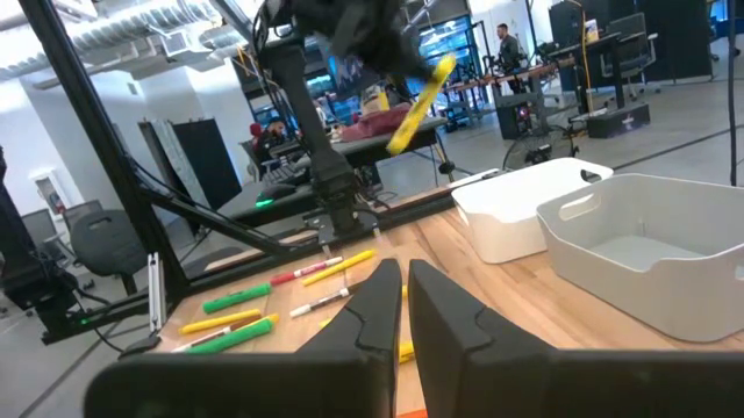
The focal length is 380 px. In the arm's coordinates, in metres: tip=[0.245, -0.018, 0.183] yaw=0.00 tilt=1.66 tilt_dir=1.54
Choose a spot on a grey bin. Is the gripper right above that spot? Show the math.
Grey bin: pixel (644, 242)
Where the gripper would land: below the image
Offset right in the image ≈ 0.270 m
Offset up in the image ≈ 0.308 m
Image right, in the arm's axes = (cos(yaw), sin(yaw)) = (cos(0.00), sin(0.00)) = (1.000, 0.000)
Image up, in the arm's axes = (-sin(yaw), cos(yaw)) = (0.000, 1.000)
Move = offset right × image right + offset up × image up = 0.270 × (1.000, 0.000) + 0.308 × (0.000, 1.000) = (0.270, 0.308) m
Goal = tip + move = (0.245, -0.018) + (0.270, 0.308) = (0.515, 0.290) m
Distance to move = √(0.270² + 0.308²) = 0.410 m
Lined up (within 0.02 m)? 0.410 ≥ 0.02, so no
